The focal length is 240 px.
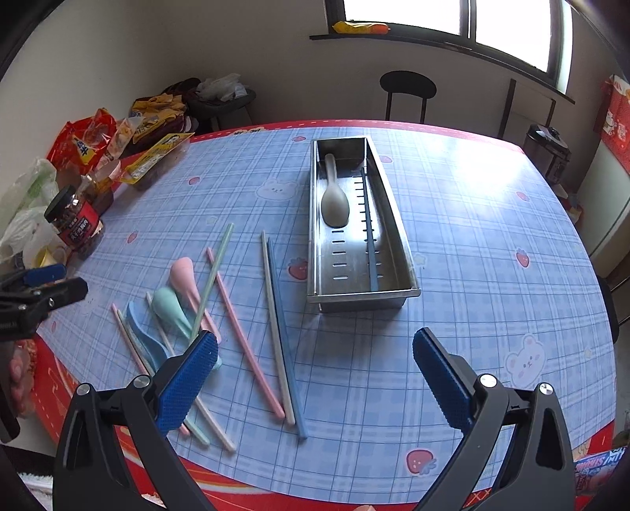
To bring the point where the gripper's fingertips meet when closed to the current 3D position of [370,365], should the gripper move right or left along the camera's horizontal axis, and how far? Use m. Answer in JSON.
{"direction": "right", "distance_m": 0.050}

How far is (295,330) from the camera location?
227 millimetres

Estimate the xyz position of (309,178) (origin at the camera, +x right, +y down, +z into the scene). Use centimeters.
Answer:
(-0.6, -13.0, 36.4)

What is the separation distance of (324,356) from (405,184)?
271 millimetres

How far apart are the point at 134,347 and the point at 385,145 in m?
0.52

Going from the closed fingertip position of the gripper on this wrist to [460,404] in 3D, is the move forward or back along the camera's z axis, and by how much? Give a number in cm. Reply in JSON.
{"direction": "back", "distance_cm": 7.0}

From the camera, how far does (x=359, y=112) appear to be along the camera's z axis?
3.500ft

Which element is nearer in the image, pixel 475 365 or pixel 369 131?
pixel 475 365

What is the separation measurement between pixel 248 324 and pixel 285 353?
0.171 feet

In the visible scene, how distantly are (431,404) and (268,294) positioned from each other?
7.66 inches

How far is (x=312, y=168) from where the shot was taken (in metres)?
0.31

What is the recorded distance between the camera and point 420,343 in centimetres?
9.6

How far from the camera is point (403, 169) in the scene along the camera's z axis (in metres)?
0.36

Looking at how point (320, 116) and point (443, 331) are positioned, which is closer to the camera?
point (443, 331)

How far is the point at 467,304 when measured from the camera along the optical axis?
0.22 m

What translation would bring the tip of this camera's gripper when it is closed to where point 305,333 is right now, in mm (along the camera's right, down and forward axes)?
(-8, 32, 96)

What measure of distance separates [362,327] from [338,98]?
3.928 feet

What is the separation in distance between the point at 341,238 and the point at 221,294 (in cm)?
15.4

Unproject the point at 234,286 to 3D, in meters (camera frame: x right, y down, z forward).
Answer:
(-0.089, 0.028, 0.264)

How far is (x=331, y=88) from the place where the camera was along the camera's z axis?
977mm

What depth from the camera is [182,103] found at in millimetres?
793

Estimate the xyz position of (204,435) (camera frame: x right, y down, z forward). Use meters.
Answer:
(-0.104, 0.166, 0.169)

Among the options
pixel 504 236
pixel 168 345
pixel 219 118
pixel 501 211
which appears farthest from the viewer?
pixel 219 118

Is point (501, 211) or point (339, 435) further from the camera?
point (501, 211)

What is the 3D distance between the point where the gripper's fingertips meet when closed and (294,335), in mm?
103

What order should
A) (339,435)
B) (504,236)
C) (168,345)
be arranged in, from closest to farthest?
(339,435)
(168,345)
(504,236)

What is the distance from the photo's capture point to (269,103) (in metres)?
1.07
